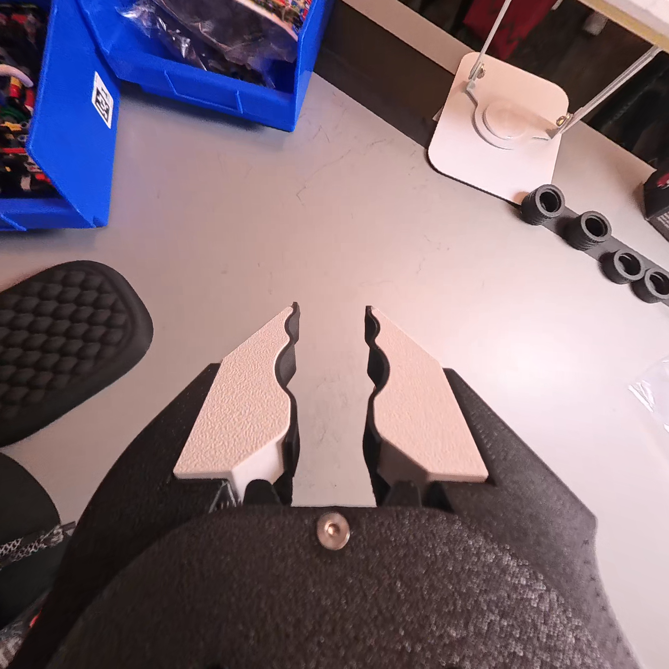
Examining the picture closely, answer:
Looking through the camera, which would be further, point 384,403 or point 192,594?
point 384,403

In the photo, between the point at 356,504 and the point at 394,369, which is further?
the point at 356,504

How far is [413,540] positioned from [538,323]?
1.195ft

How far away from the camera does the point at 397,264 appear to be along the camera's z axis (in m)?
0.328

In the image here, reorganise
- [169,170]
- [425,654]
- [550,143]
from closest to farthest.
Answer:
[425,654], [169,170], [550,143]

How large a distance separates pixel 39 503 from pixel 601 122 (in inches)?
66.24

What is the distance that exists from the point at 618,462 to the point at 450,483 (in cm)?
38.5

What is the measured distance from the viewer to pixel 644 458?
1.005 feet

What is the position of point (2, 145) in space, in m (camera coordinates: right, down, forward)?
(-0.311, -0.177, 0.263)

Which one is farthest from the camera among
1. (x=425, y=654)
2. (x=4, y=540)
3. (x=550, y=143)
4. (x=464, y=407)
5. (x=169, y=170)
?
(x=550, y=143)

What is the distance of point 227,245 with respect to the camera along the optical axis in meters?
0.313

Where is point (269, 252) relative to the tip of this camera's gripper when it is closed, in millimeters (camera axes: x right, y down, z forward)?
(-74, -78, 163)

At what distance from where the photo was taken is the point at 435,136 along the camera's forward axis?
369mm

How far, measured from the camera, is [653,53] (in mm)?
260

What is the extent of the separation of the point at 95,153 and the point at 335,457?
388mm

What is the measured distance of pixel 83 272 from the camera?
0.893 feet

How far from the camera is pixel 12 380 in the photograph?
245mm

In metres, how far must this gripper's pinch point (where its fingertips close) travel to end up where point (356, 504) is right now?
0.222

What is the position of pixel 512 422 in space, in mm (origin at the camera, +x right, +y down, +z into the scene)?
(190, 95, 301)

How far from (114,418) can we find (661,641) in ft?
1.842

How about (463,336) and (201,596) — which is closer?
(201,596)

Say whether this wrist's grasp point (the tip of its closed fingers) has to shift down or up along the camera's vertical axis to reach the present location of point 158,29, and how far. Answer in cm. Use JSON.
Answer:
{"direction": "up", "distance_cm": 31.1}

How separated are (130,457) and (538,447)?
1.191 feet

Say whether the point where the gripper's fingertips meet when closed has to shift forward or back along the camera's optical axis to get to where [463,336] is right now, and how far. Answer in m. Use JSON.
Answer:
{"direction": "forward", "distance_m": 0.164}

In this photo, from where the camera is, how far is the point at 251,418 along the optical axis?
7.5 centimetres

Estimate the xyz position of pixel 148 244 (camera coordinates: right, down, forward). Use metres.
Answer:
(-0.202, -0.097, 0.304)

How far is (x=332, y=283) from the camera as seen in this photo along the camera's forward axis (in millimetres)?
315
